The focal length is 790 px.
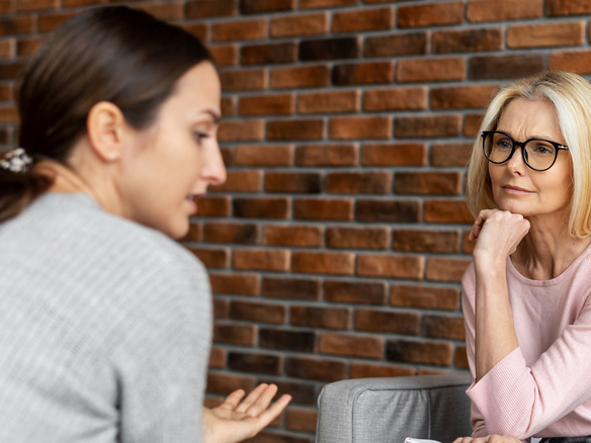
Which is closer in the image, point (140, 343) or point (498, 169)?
point (140, 343)

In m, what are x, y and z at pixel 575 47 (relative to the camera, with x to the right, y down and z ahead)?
(0.81, -0.50, 2.27)

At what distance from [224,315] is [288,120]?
2.42 feet

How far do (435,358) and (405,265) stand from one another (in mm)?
308

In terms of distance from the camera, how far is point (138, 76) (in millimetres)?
1025

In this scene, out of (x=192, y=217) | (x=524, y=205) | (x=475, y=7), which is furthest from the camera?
(x=192, y=217)

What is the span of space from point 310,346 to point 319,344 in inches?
1.5

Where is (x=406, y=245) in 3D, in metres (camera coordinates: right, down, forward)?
(0.36, 0.08, 2.53)

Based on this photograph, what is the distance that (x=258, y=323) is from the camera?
279cm

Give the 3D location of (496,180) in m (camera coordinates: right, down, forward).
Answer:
(0.47, -0.10, 1.86)

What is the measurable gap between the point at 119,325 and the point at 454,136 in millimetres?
1754

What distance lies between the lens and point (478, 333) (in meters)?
1.69

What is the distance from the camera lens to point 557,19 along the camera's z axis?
7.55 feet

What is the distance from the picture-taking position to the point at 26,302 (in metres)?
0.89

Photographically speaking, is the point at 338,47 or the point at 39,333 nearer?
the point at 39,333

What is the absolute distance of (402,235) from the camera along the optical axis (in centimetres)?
253

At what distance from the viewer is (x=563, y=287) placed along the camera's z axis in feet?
5.83

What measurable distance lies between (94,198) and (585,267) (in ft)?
3.72

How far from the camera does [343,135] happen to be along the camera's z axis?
262 cm

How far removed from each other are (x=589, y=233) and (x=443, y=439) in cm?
62

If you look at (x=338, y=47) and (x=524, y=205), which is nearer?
(x=524, y=205)

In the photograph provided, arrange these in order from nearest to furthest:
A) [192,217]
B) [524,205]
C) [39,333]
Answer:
[39,333] < [524,205] < [192,217]

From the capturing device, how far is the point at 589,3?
2.25 meters
